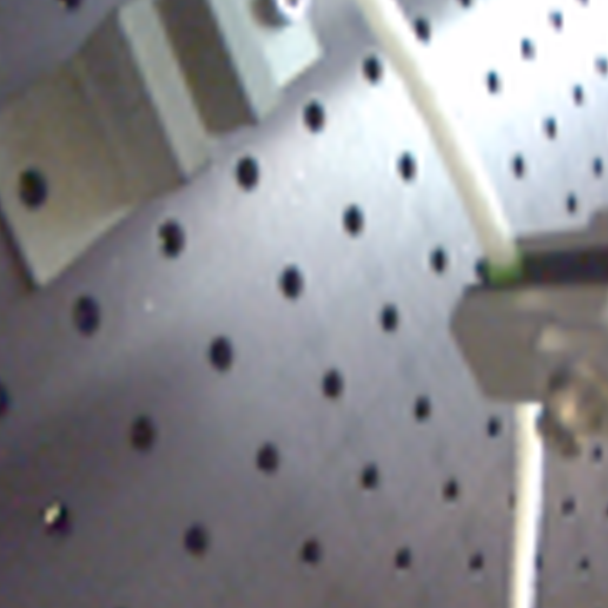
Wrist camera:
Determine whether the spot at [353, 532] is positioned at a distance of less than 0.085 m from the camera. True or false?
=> False.
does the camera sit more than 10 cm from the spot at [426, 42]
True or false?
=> True.
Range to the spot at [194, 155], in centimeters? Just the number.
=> 13.5
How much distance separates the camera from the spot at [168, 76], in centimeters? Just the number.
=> 13.2
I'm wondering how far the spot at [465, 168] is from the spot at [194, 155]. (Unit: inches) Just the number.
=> 2.1
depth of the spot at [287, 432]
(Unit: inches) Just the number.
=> 7.2
